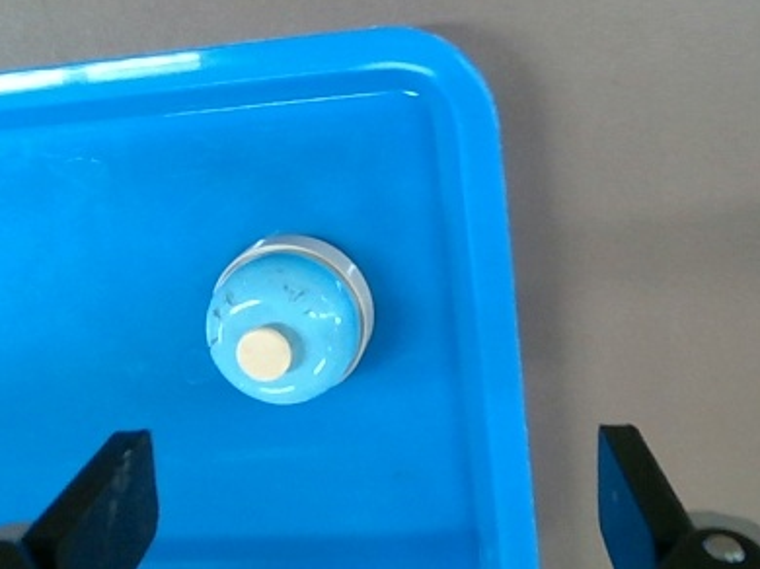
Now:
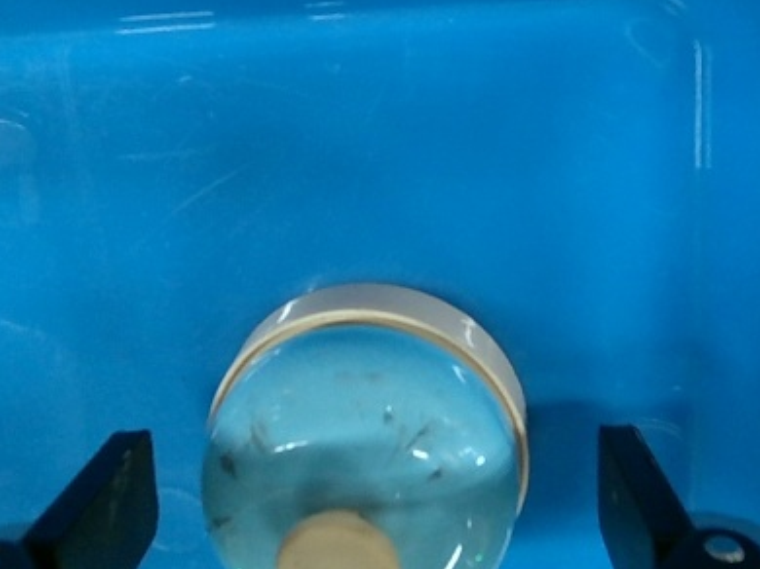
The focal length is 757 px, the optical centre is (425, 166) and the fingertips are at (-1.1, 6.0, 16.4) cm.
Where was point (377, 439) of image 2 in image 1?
[280, 297]
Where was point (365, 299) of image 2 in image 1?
[284, 241]
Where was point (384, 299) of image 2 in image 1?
[293, 240]
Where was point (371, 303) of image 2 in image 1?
[286, 242]
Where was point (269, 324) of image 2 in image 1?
[239, 256]
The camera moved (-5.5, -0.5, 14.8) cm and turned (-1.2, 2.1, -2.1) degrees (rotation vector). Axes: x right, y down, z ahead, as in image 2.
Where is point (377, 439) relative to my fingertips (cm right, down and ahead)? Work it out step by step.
In image 1: (280, 297)
Lens distortion: small
Corrected for the turn = (280, 297) rotated by (1.2, -2.1, 2.1) degrees = (247, 276)
Shift in y = 276 - 439 = -163 px
Pixels from centre = 276 - 166 = 110 px
Depth = (focal length * move down - pixels from centre * move ahead) / shift = (757 * (-0.5) - 110 * 14.8) / (-163) = (-378.5 - 1628) / (-163) = -2006.5 / (-163) = 12.3 cm
Right of the camera = (x - centre x) * depth / focal length = (377 - 425) * 12.3 / 757 = -0.8 cm
Down from the camera = (y - centre y) * depth / focal length = (439 - 166) * 12.3 / 757 = 4.4 cm
From the fingertips = (right, down, depth) - fingertips = (-0.8, 4.4, 12.3) - (-1.1, 6.0, 16.4) = (0.3, -1.6, -4.1) cm
Is that point where the fingertips would close? no
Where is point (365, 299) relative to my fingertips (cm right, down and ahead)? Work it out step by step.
In image 1: (284, 241)
Lens distortion: small
Corrected for the turn = (284, 241) rotated by (1.2, -2.1, 2.1) degrees = (253, 220)
Shift in x = 253 - 365 = -112 px
Pixels from centre = 253 - 425 = -172 px
Depth = (focal length * move right - pixels from centre * move ahead) / shift = (757 * (-5.5) - (-172) * 14.8) / (-112) = (-4163.5 - (-2545.6)) / (-112) = -1617.9 / (-112) = 14.4 cm
Right of the camera = (x - centre x) * depth / focal length = (365 - 425) * 14.4 / 757 = -1.1 cm
Down from the camera = (y - centre y) * depth / focal length = (299 - 166) * 14.4 / 757 = 2.5 cm
From the fingertips = (right, down, depth) - fingertips = (-1.1, 2.5, 14.4) - (-1.1, 6.0, 16.4) = (0.0, -3.5, -2.0) cm
Is that point where the fingertips would close? no
